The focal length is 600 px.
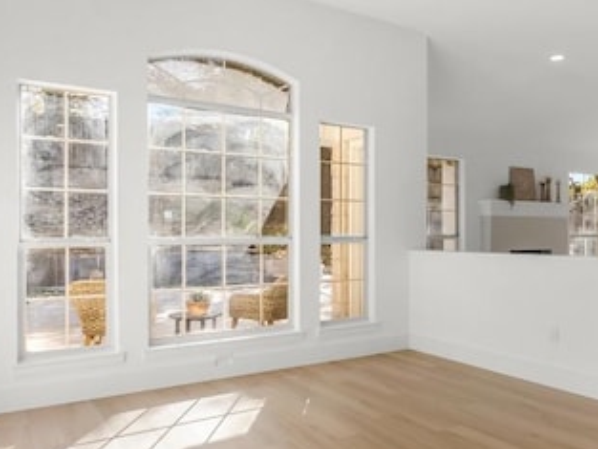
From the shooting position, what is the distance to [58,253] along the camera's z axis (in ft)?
14.8

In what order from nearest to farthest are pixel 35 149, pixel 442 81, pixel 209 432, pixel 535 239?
pixel 209 432
pixel 35 149
pixel 442 81
pixel 535 239

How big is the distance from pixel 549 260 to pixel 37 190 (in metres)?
3.72

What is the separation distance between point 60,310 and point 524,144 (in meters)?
7.23

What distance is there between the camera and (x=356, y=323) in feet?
18.3

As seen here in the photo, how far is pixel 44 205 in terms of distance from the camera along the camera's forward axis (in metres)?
4.50

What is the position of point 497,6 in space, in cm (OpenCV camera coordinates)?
(182, -199, 529)

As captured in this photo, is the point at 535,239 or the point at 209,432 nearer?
the point at 209,432

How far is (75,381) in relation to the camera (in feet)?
14.6

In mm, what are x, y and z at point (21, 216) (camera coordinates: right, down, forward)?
(-1817, -45, 4431)

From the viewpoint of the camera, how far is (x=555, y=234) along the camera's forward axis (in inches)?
361

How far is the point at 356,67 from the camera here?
564 centimetres

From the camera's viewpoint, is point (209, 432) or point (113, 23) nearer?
point (209, 432)

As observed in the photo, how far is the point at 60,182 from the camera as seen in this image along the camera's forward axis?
4.55 metres

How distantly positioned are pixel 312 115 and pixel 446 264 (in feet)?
5.95

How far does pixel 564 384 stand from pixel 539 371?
0.25 meters

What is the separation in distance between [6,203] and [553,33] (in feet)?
16.8

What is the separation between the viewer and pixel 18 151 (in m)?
4.36

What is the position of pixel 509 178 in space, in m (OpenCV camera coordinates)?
(3.29, -0.72, 8.99)

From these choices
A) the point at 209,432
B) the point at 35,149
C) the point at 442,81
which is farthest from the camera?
the point at 442,81

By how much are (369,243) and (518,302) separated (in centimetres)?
160

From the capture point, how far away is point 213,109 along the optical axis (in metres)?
5.09

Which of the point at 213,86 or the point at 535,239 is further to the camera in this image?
the point at 535,239
